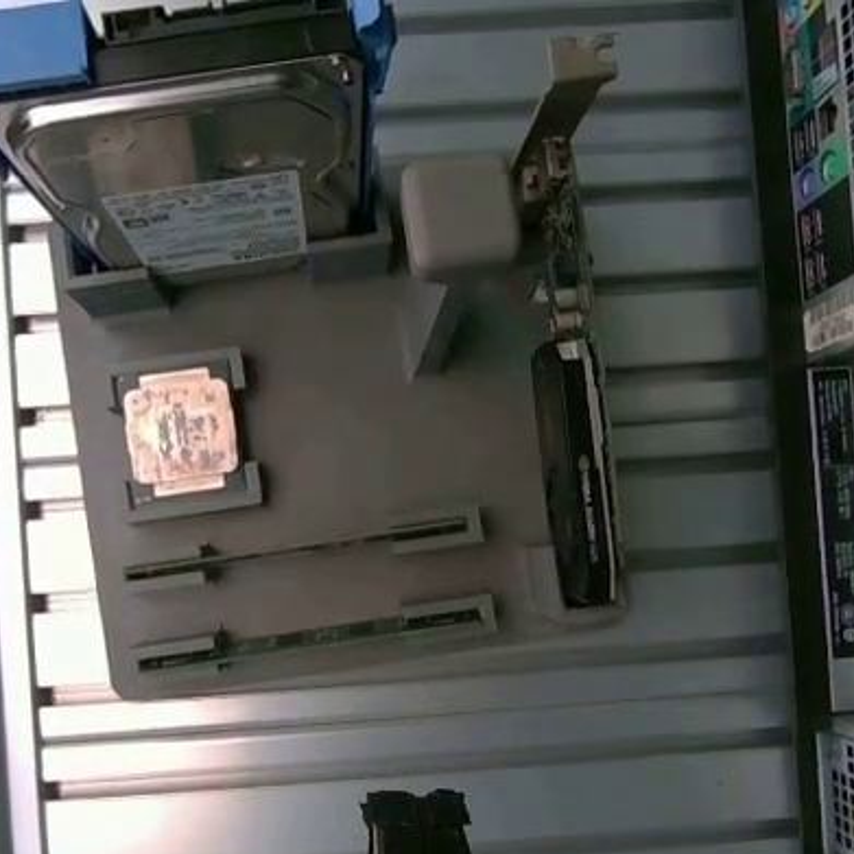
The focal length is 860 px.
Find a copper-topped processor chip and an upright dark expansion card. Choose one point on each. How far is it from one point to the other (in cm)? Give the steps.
Copper-topped processor chip: at (186, 427), depth ≈ 34.6 cm
Upright dark expansion card: at (577, 470), depth ≈ 28.9 cm
Difference in the image plane ≈ 14.5 cm
Depth difference = 34.6 - 28.9 = 5.7 cm
Total distance = √(difference in the image plane² + depth difference²) = √(14.5² + 5.7²) = 15.6 cm
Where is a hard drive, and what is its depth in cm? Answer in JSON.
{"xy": [193, 129], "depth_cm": 23.2}
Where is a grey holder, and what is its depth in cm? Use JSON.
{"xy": [348, 418], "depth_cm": 36.0}
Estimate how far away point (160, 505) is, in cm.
34.8
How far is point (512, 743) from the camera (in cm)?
36.4
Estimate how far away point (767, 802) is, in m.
0.365
